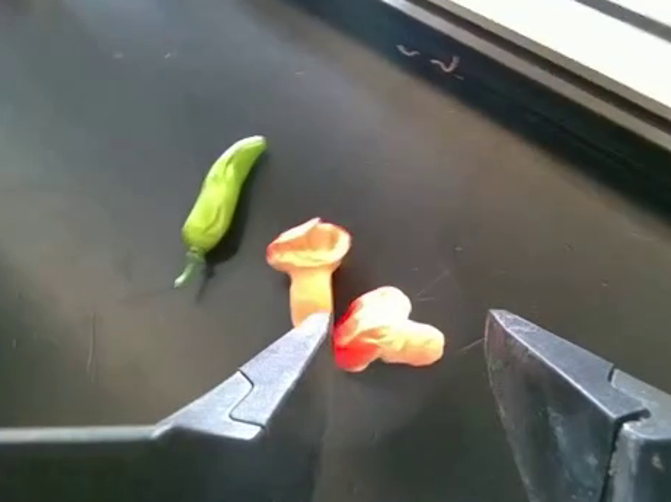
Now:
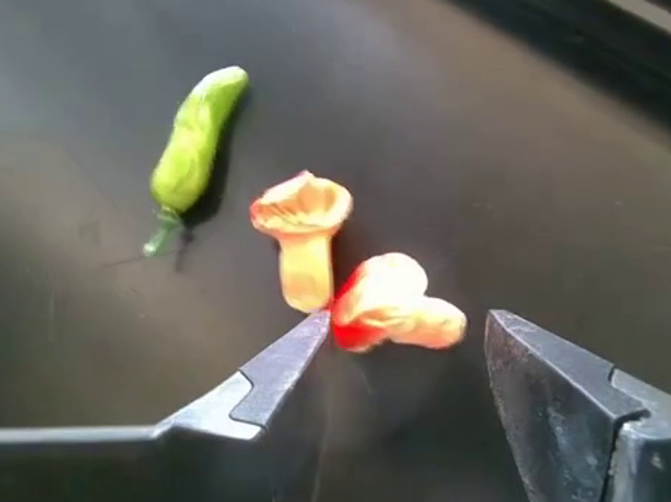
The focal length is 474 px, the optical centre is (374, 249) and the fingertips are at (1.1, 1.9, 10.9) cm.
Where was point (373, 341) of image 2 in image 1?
[367, 360]
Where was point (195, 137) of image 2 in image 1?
[222, 190]
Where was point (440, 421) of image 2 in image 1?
[425, 430]
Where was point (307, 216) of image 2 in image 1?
[314, 252]
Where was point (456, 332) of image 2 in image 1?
[439, 350]
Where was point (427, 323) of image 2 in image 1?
[413, 343]
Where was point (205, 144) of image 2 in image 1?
[230, 196]
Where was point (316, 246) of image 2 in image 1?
[320, 279]
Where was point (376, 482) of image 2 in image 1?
[369, 485]
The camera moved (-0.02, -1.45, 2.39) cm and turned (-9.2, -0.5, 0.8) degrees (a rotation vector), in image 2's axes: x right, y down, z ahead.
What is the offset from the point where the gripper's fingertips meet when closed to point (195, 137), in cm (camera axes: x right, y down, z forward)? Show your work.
In image 1: (222, 190)
Lens distortion: small
Corrected for the turn = (222, 190) rotated by (9.2, 0.5, -0.8) degrees = (220, 113)
Shift in x = 220 − 195 = 25 px
Pixels from centre = 220 − 374 = -154 px
Depth = (focal length × move right − pixels from centre × move ahead) / shift = (474 × (-0.02) − (-154) × 2.39) / 25 = (-9.48 − (-368.06)) / 25 = 358.58 / 25 = 14.3 cm
Right of the camera = (x − centre x) × depth / focal length = (195 − 374) × 14.3 / 474 = -5.4 cm
Down from the camera = (y − centre y) × depth / focal length = (137 − 249) × 14.3 / 474 = -3.4 cm
From the fingertips = (right, down, depth) − fingertips = (-5.4, -3.4, 14.3) − (1.1, 1.9, 10.9) = (-6.5, -5.3, 3.4) cm
Is that point where the fingertips would close? no
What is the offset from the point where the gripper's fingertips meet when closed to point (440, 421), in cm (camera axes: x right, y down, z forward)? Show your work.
In image 1: (425, 430)
Lens distortion: small
Corrected for the turn = (425, 430) rotated by (9.2, 0.5, -0.8) degrees = (429, 347)
Shift in y = 347 − 421 = -74 px
Pixels from centre = 347 − 249 = 98 px
Depth = (focal length × move down − pixels from centre × move ahead) / shift = (474 × (-1.45) − 98 × 2.39) / (-74) = (-687.3 − 234.22) / (-74) = -921.52 / (-74) = 12.5 cm
Right of the camera = (x − centre x) × depth / focal length = (440 − 374) × 12.5 / 474 = 1.7 cm
Down from the camera = (y − centre y) × depth / focal length = (421 − 249) × 12.5 / 474 = 4.5 cm
From the fingertips = (right, down, depth) − fingertips = (1.7, 4.5, 12.5) − (1.1, 1.9, 10.9) = (0.6, 2.6, 1.6) cm
Is that point where the fingertips would close? no
